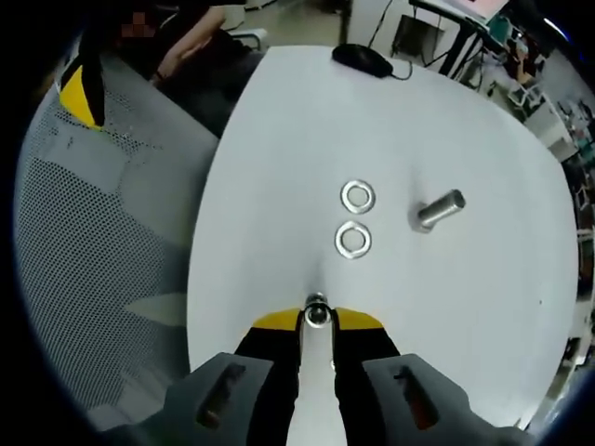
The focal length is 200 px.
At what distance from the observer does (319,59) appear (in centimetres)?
26.4

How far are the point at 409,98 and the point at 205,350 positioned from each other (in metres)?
0.44

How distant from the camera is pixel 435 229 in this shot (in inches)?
7.44

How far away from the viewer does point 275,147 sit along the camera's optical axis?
21.2 cm

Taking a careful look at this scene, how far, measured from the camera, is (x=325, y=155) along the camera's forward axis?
0.687 feet

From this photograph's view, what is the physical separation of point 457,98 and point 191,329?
1.893 ft

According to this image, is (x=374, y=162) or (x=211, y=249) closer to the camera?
(x=211, y=249)

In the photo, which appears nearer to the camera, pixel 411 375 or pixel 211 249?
pixel 411 375

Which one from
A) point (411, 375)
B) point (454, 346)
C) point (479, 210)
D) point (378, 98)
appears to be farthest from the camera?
point (378, 98)

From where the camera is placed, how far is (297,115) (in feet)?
0.74

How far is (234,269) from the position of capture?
7.02 inches

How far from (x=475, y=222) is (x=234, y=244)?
0.961 feet

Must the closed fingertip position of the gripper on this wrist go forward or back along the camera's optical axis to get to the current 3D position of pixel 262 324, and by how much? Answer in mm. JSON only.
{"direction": "back", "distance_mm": 43}

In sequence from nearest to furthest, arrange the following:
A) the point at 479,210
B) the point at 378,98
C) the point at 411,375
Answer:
the point at 411,375
the point at 479,210
the point at 378,98

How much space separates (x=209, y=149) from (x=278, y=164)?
0.322 ft

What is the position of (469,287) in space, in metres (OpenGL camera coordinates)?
(0.191, -0.080, -0.171)

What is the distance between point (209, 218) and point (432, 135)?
1.018 feet

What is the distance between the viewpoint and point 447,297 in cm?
17.0

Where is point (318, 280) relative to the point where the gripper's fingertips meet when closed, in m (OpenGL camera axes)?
(-0.005, 0.001, -0.049)

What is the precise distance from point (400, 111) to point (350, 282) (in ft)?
0.79

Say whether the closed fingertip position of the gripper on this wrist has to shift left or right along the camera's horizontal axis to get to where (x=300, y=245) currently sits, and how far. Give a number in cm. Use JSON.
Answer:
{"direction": "left", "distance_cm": 2.2}

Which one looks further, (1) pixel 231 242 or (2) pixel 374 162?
(2) pixel 374 162

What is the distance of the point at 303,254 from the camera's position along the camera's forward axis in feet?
0.60

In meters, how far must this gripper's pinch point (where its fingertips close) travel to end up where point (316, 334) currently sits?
0.06

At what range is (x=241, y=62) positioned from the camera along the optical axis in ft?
1.64

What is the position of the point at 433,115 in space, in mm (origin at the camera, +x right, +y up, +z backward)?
(194, 169, -233)

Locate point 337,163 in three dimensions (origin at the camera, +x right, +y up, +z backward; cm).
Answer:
(2.9, 6.4, -20.7)
